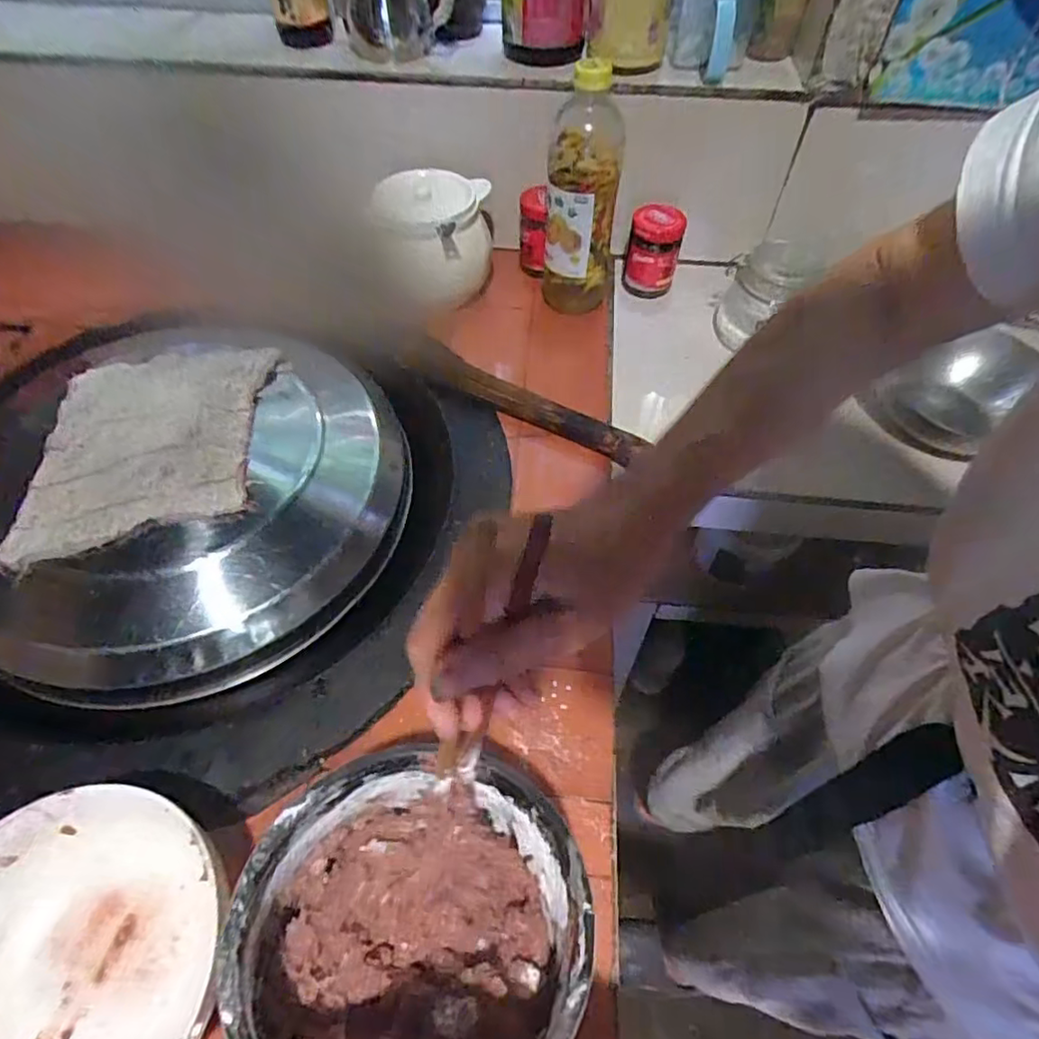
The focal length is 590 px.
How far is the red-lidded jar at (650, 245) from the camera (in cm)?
77.5
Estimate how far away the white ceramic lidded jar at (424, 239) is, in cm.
74.8
